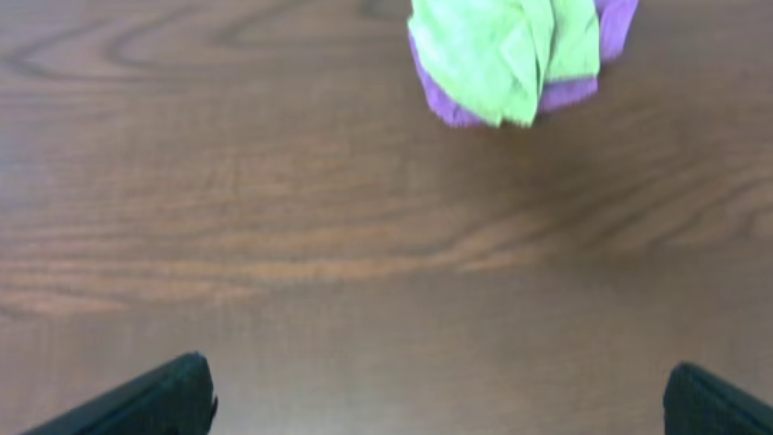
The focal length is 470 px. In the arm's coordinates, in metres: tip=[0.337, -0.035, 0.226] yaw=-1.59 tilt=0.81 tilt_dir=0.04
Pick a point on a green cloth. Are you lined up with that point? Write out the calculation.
Green cloth: at (504, 19)
Where the gripper would land, going straight down: (455, 406)
Gap right in the picture ~ 0.040 m
Gap up in the picture ~ 0.270 m
Picture right, in the arm's axes = (cos(yaw), sin(yaw)) = (cos(-1.59), sin(-1.59)) = (-0.019, -1.000)
Picture up, in the arm's axes = (-sin(yaw), cos(yaw)) = (1.000, -0.019)
Move = gap right * picture right + gap up * picture up = 0.040 * (-0.019, -1.000) + 0.270 * (1.000, -0.019) = (0.269, -0.045) m
New position = tip + move = (0.337, -0.035) + (0.269, -0.045) = (0.606, -0.080) m
Length of the move = sqrt(0.269**2 + (-0.045)**2) = 0.273 m
Lined up (within 0.02 m)? 0.273 >= 0.02, so no
